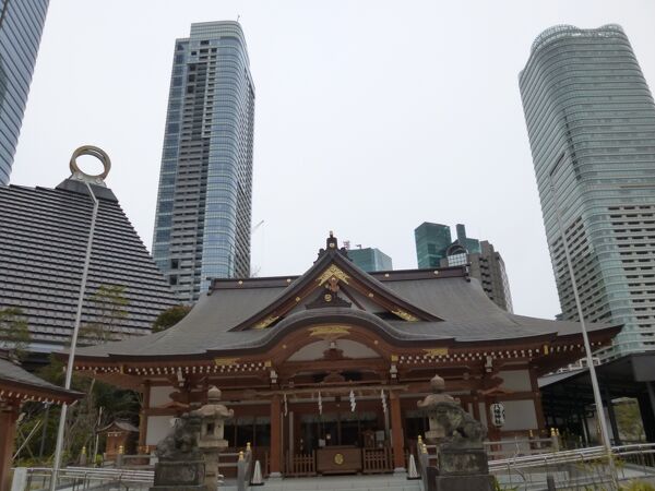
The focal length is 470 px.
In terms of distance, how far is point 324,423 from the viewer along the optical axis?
18.0m

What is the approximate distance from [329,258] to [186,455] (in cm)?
1000

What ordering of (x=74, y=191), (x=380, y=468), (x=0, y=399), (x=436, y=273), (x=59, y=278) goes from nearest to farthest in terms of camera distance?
(x=0, y=399) → (x=380, y=468) → (x=436, y=273) → (x=59, y=278) → (x=74, y=191)

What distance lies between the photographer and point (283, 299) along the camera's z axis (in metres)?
18.7

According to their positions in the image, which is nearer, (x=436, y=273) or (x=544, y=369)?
(x=544, y=369)

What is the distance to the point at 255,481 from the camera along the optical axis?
47.0ft

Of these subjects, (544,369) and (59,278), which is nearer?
(544,369)

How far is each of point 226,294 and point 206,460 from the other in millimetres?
15192

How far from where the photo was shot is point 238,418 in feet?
59.5

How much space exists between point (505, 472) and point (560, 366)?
7.18 meters

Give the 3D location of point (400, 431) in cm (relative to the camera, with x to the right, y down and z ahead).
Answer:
(242, 621, 1571)

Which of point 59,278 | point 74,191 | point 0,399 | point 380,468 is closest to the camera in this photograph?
point 0,399

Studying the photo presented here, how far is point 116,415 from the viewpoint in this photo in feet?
119

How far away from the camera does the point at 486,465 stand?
32.8 feet

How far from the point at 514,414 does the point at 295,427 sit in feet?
26.6

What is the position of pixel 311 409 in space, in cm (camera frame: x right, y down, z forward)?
(-60, 628, 1804)

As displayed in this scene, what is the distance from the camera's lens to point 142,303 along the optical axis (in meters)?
58.2

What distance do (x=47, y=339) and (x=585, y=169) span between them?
66706 millimetres

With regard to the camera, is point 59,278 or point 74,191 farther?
point 74,191

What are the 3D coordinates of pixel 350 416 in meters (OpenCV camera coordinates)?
(0.90, 6.53, 18.02)

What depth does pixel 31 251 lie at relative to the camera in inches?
2266

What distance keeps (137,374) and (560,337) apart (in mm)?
14959

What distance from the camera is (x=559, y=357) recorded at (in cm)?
1740
